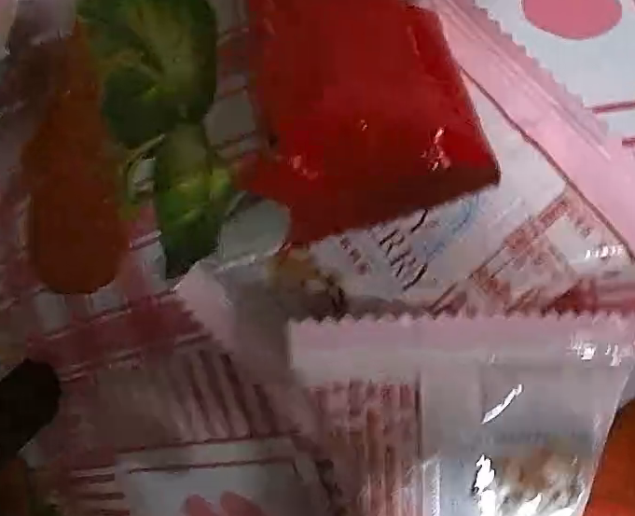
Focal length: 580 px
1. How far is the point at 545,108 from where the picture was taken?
~0.104 metres
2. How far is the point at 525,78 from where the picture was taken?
~0.105 metres
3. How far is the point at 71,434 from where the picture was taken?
~0.192 metres
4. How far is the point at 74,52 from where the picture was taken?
~0.161 metres
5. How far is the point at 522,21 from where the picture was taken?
~0.104 metres
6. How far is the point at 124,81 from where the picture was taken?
~0.153 metres
